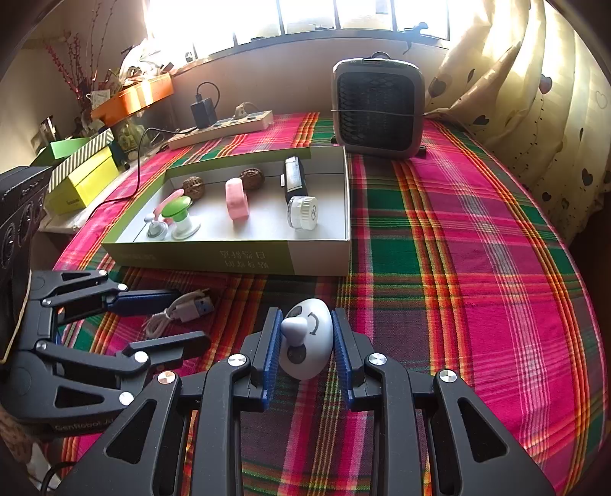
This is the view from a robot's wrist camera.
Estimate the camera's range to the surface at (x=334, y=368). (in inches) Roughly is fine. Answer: roughly 5 inches
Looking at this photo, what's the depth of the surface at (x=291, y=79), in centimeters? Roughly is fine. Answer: roughly 48 centimeters
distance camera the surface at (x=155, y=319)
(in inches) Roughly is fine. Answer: roughly 6 inches
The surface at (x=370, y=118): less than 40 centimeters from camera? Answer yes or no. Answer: yes
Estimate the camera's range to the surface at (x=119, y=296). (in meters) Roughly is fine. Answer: roughly 0.12 meters
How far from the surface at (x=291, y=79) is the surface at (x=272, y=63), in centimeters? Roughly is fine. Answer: roughly 7 centimeters
